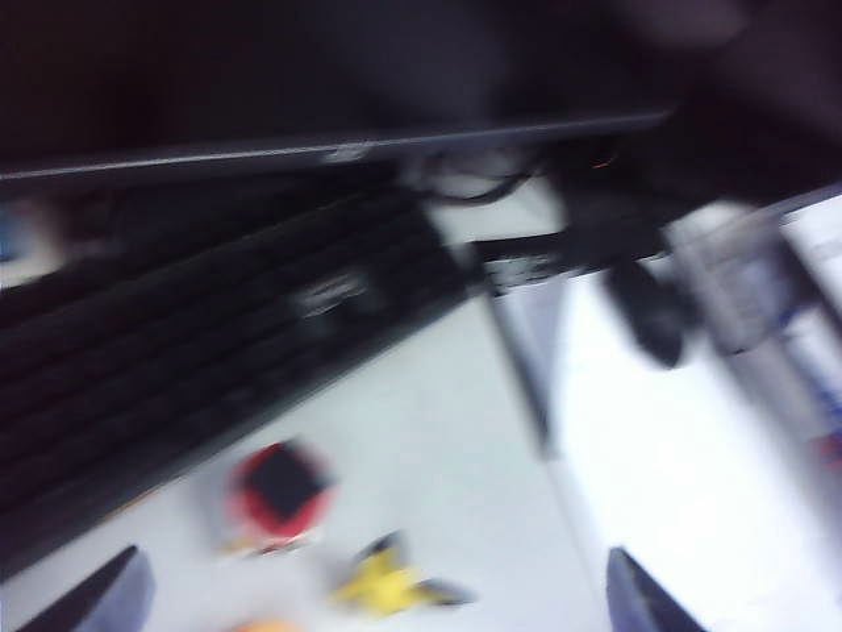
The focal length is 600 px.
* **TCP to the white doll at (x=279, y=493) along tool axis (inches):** 7
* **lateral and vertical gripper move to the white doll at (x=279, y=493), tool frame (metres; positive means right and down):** [-0.07, 0.16]
